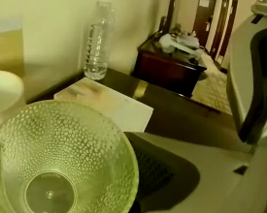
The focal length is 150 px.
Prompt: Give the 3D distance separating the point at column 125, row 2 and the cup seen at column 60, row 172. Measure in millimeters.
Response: 667 millimeters

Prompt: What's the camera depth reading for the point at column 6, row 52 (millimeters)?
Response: Approximately 154 millimeters.

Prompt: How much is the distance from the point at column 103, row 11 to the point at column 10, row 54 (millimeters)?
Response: Straight line: 241 millimeters.

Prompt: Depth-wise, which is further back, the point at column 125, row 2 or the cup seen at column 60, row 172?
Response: The point at column 125, row 2 is more distant.

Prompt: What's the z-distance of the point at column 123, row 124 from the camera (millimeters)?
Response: Maybe 276 millimeters.

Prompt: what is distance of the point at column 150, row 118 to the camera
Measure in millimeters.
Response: Roughly 337 millimeters from the viewpoint.

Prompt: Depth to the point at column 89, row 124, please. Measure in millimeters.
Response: It's 109 millimeters away.

